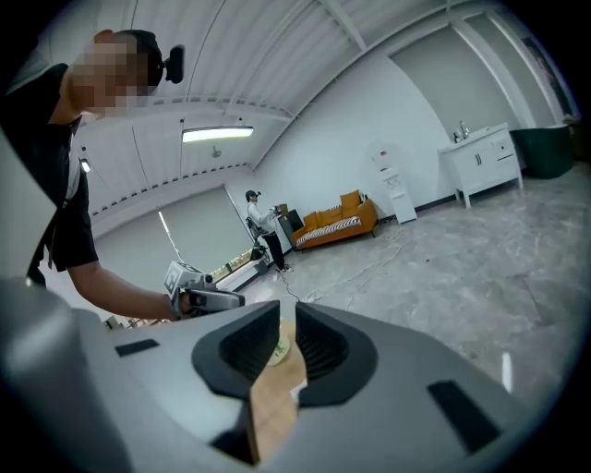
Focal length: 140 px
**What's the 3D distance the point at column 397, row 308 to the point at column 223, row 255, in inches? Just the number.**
129.0

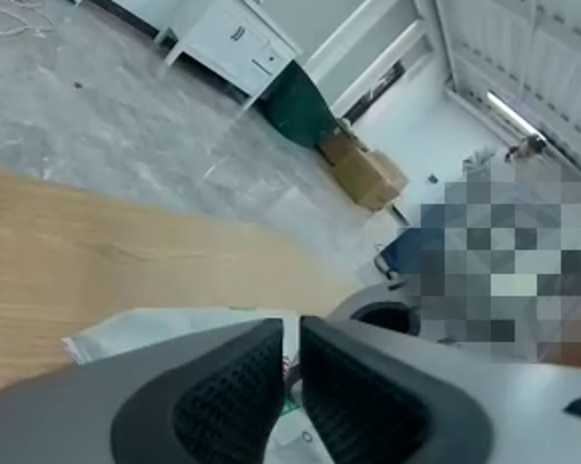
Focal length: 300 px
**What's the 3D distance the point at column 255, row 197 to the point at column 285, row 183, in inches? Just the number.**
22.2

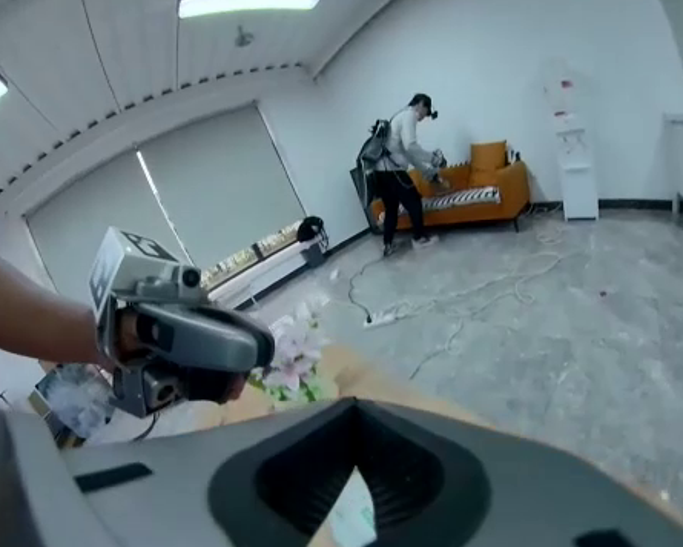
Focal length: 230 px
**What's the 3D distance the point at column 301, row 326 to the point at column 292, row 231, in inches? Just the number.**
124.9

